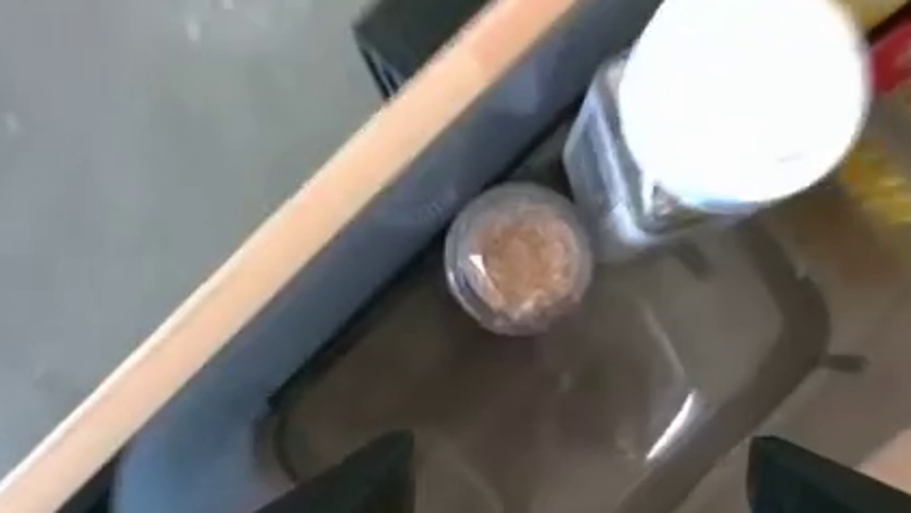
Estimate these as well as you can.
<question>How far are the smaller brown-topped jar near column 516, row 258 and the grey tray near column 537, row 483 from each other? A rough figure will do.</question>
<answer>95 mm</answer>
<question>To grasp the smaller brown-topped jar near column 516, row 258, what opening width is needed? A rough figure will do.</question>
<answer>37 mm</answer>
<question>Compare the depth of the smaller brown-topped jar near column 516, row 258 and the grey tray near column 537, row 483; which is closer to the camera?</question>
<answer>The smaller brown-topped jar</answer>
